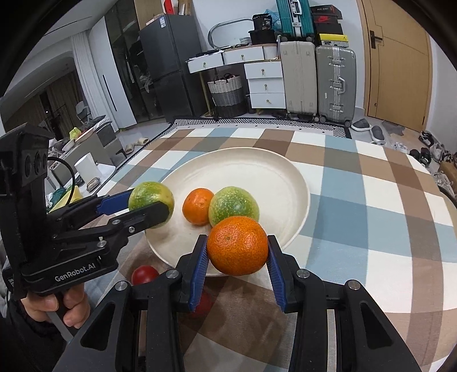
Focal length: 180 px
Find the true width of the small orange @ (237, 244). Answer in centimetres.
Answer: 3.7 cm, roughly.
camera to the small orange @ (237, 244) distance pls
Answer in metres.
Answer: About 0.097 m from the camera.
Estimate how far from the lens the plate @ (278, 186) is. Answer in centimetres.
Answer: Its depth is about 21.8 cm.
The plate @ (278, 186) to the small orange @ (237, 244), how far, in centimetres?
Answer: ~13.9 cm
